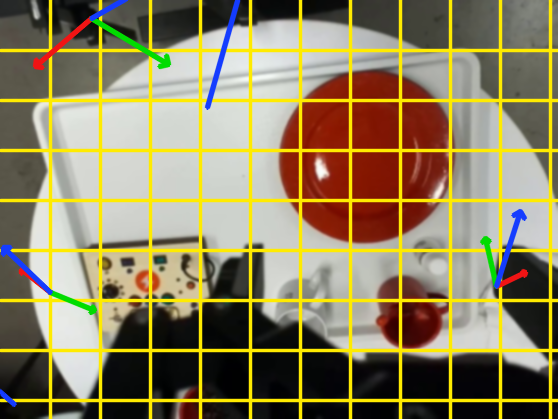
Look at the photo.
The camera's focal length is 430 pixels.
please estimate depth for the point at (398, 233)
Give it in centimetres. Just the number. 65.9
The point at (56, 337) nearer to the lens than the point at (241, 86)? No.
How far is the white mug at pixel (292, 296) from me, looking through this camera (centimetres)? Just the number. 69.5
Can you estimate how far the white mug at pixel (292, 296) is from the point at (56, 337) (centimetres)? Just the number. 45.1
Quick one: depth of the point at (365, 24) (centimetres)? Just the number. 127.5
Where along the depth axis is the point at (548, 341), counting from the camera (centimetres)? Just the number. 12.7
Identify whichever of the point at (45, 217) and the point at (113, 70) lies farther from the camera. point at (113, 70)
